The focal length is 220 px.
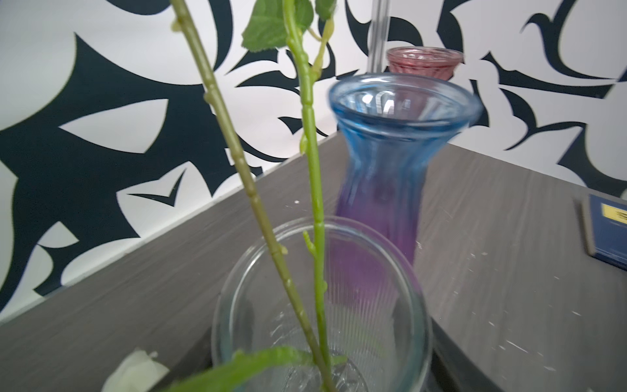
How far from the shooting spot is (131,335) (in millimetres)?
245

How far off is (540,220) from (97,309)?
0.643 metres

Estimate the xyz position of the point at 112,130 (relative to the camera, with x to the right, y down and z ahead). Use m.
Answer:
(-0.281, -0.071, 0.293)

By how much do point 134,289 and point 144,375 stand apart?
14.0cm

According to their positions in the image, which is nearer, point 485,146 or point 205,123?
point 205,123

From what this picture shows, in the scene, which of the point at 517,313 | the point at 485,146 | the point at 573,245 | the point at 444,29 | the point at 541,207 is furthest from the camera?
the point at 485,146

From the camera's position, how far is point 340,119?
145mm

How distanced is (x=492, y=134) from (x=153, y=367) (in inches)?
28.20

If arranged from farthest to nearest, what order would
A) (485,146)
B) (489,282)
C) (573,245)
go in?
1. (485,146)
2. (573,245)
3. (489,282)

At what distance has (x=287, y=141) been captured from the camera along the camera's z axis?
527mm

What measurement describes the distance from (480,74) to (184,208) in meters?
0.684

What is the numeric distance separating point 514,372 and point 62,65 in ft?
1.851

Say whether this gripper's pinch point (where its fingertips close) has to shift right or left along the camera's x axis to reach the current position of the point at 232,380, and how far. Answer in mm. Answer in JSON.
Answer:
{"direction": "left", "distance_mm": 26}

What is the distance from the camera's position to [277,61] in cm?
43.5

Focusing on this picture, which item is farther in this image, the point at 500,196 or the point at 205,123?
the point at 500,196

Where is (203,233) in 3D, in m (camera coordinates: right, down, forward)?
(-0.189, 0.068, 0.352)

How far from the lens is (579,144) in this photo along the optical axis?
44.5 centimetres

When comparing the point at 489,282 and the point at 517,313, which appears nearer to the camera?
the point at 517,313

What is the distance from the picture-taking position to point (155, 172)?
347 millimetres

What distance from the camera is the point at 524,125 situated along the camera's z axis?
490 mm

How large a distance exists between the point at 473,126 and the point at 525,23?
20.4 centimetres

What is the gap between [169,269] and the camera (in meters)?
0.304

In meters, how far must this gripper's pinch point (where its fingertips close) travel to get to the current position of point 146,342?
0.264

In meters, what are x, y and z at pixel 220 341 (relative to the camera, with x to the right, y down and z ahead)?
(-0.035, 0.049, 0.075)

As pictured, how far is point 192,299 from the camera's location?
10.79 inches

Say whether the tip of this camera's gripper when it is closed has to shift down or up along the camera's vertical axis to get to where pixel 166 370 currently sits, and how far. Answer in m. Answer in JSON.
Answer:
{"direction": "down", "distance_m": 0.107}

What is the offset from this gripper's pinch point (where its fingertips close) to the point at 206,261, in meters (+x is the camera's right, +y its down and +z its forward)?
(-0.163, 0.048, 0.218)
